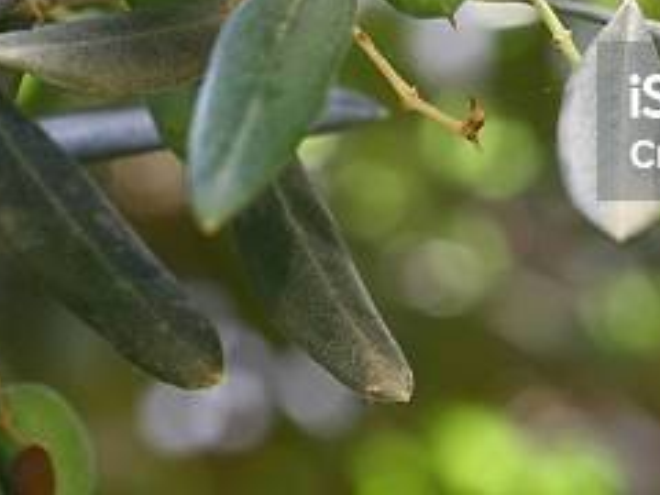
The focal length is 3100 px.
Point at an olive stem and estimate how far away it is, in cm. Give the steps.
Position in the image: (416, 97)
Edges: (353, 39), (479, 138)
Size in pixels = √((479 − 353)² + (138 − 39)²) = 160 px
Real size ≈ 1.9 cm
Depth = focal length × real size ÷ size in pixels = 3100 × 1.9 ÷ 160 = 36.8 cm
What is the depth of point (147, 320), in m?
0.41
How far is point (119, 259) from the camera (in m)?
0.41
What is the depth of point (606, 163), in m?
0.34
